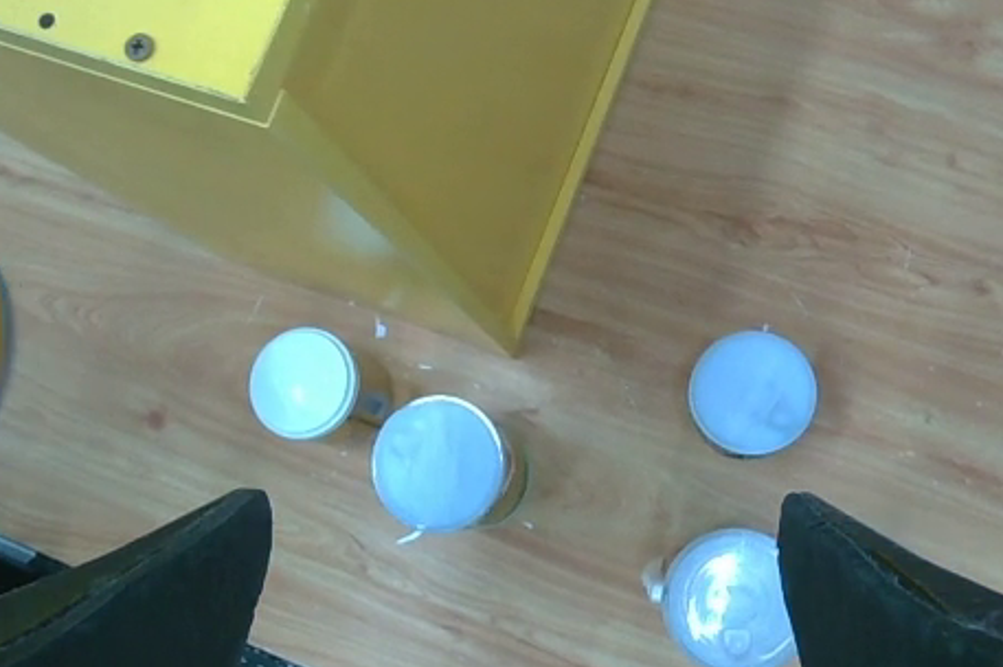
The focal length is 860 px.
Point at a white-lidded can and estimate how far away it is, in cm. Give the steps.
Position in the image: (308, 382)
Opposite edges: (307, 328), (329, 433)
Apparent span = √((329 - 307)² + (433 - 328)²) = 107 px
Actual span ≈ 6.5 cm
Depth = focal length × actual span / apparent span = 860 × 6.5 / 107 = 52.2 cm
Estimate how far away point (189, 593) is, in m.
0.122
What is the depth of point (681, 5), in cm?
58.1
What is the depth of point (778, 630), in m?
0.377
